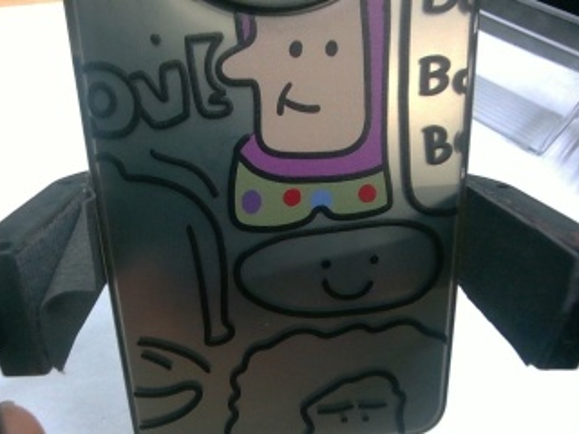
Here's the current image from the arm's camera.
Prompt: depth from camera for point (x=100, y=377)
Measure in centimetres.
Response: Approx. 13.4 cm

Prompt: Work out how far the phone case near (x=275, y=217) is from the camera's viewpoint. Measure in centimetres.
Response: Approx. 7.6 cm

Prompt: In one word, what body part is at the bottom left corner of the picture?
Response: Finger

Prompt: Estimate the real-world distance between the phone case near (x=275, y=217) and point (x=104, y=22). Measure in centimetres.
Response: Approx. 4.5 cm

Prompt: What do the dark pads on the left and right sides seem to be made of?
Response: Black foam or rubber

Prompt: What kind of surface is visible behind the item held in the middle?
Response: There is a plain, bright white surface behind it.

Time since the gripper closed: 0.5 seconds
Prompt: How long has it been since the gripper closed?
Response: It has been 0.5 seconds since the gripper closed.

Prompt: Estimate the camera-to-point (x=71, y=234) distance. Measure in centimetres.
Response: Approx. 7.1 cm

